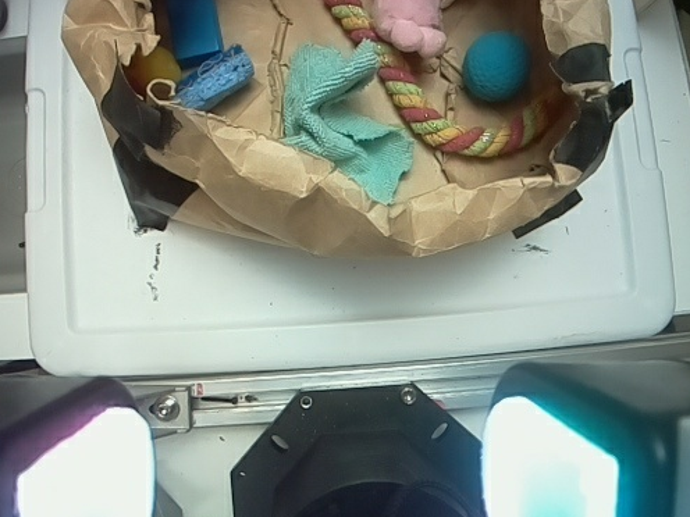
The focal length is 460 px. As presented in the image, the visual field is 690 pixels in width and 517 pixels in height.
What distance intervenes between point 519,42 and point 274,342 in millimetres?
240

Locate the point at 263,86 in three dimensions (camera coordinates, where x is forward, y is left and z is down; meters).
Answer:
(0.282, 0.051, -0.108)

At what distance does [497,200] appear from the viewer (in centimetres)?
21.0

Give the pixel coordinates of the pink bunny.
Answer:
(406, 0)

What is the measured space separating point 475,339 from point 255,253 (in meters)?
0.152

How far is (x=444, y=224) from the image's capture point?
0.208m

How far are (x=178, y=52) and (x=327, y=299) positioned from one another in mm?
180

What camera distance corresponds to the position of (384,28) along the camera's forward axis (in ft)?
0.912

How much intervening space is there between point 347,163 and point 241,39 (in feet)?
0.353

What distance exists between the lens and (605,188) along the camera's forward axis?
1.044 ft

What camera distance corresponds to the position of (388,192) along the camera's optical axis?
0.925 feet

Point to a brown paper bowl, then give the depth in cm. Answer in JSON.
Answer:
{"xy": [297, 188], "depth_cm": 19.4}

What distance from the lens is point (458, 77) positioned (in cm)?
29.2

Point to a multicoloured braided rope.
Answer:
(415, 97)

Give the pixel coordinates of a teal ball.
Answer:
(497, 64)

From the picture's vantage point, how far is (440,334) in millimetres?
302

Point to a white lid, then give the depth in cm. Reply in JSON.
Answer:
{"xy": [338, 306], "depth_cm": 29.8}

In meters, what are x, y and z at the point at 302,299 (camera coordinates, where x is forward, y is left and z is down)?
(0.296, 0.027, 0.026)

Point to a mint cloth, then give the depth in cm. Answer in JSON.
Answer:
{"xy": [345, 111], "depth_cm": 27.9}

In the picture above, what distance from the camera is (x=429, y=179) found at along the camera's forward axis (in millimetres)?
290
